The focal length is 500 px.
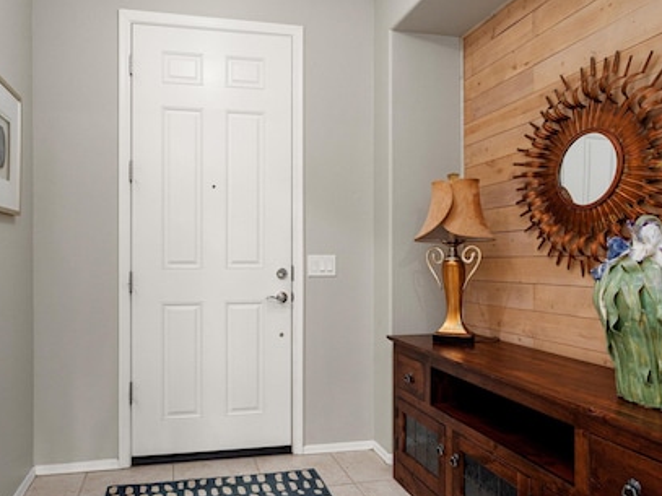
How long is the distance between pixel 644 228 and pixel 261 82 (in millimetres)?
2047

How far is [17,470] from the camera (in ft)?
6.83

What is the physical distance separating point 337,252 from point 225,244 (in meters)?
0.64

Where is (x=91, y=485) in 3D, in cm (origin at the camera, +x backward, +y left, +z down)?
(-227, 118, 117)

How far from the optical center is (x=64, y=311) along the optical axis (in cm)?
243

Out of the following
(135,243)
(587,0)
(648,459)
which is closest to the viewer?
(648,459)

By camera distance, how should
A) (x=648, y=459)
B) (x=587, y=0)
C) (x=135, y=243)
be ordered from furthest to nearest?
(x=135, y=243) → (x=587, y=0) → (x=648, y=459)

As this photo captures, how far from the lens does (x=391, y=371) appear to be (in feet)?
8.89

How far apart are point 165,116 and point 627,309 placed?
2.25 m

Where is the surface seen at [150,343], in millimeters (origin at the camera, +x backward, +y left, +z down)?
(-2576, 978, 518)

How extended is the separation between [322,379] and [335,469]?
1.59 feet

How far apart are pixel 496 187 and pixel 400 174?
476mm

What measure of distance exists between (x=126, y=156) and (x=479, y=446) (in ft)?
7.00

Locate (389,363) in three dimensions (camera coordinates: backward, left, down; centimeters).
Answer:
(-274, -31, 63)

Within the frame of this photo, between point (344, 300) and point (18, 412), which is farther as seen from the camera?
point (344, 300)

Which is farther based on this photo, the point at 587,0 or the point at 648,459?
the point at 587,0

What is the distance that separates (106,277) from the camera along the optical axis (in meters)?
2.51

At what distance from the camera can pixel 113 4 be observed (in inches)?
102

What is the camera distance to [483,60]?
9.01 ft

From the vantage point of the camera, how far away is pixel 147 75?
8.63 feet

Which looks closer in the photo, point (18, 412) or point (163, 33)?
point (18, 412)

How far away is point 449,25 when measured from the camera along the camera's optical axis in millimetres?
2771

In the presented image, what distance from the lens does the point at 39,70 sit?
8.06 feet
